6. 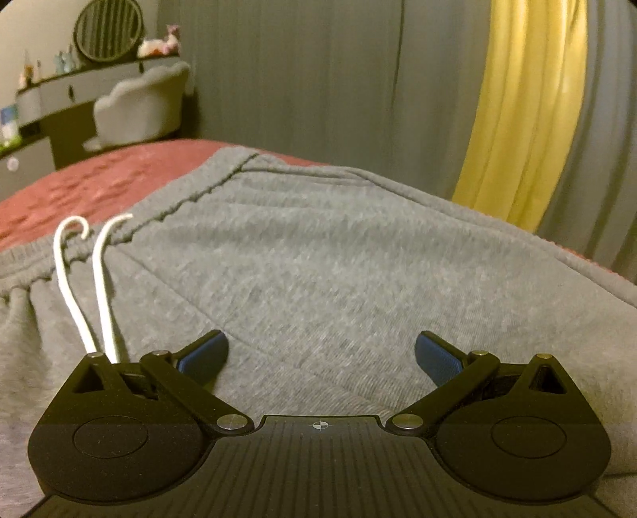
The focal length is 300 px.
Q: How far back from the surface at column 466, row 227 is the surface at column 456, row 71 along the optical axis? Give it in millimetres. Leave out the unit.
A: 515
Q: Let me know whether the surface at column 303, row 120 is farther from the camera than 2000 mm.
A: no
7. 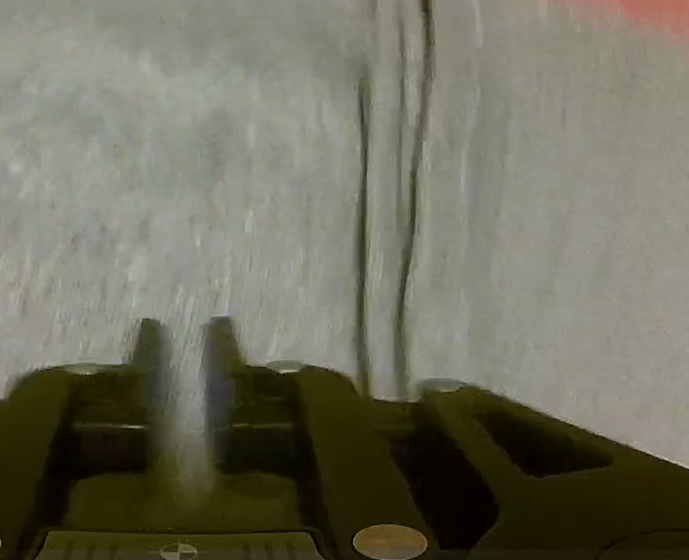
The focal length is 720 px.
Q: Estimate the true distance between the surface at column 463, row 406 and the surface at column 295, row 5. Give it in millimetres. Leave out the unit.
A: 166
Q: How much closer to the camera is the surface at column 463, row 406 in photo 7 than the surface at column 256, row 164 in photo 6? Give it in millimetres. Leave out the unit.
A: 168
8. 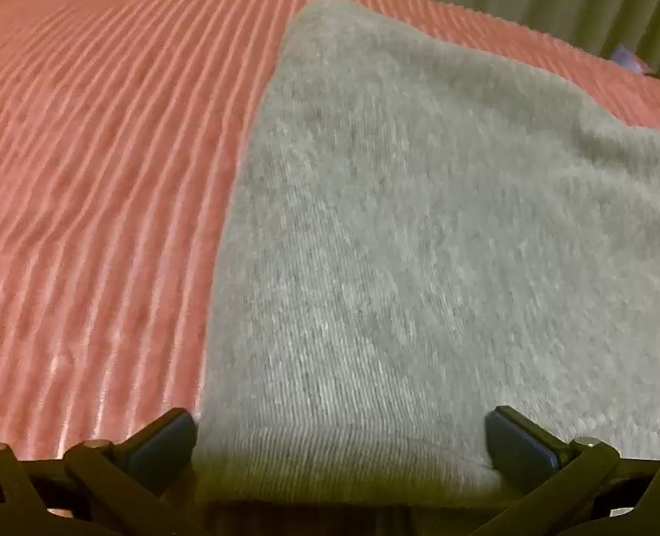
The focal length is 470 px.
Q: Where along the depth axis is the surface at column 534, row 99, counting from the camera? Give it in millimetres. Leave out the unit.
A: 220
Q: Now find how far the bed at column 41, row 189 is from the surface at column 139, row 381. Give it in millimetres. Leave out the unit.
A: 119
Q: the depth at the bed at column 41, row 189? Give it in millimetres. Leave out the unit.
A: 199
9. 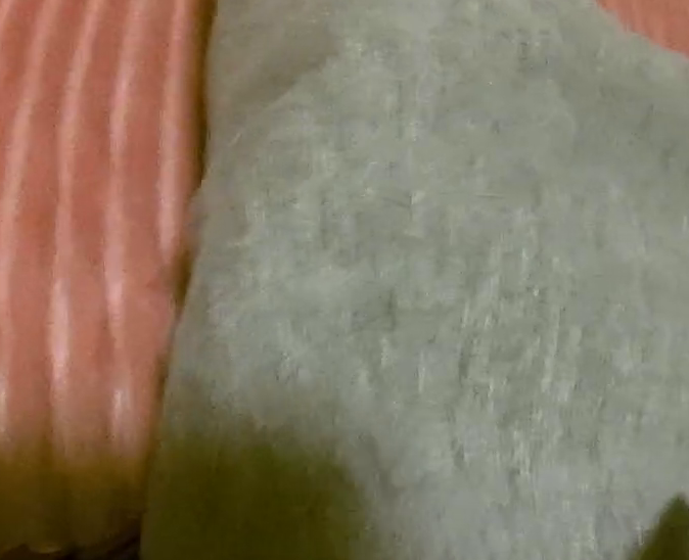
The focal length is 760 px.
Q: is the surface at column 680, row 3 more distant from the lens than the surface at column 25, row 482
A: yes
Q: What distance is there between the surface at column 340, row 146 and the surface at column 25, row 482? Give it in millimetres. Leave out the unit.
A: 81
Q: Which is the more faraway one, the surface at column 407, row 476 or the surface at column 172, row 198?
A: surface at column 172, row 198
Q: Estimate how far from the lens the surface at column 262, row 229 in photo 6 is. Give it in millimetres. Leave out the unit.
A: 197
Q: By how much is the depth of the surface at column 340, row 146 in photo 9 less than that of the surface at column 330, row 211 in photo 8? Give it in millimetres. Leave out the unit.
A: 28
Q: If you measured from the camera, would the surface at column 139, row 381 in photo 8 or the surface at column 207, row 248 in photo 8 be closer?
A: surface at column 139, row 381 in photo 8
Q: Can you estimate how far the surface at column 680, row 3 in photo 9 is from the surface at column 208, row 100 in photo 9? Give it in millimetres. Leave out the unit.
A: 268
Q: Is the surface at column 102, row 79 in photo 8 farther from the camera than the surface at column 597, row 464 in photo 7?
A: yes
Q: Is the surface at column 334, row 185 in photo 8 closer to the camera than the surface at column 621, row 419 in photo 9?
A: no
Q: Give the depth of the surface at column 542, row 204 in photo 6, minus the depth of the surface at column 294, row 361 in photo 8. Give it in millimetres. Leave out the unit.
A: 667
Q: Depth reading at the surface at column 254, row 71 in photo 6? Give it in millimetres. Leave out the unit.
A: 1042
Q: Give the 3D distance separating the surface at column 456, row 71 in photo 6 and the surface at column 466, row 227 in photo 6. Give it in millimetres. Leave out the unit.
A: 855
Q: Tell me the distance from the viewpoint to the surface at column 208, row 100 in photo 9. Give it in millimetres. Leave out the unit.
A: 163
